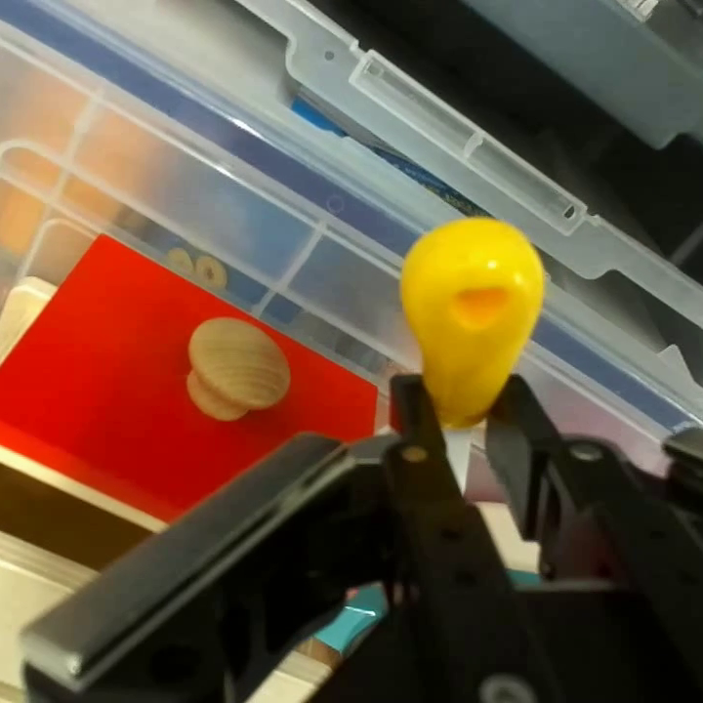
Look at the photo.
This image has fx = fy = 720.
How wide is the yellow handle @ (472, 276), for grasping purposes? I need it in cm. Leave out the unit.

2.7

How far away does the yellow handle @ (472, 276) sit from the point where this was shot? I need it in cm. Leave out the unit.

13.9

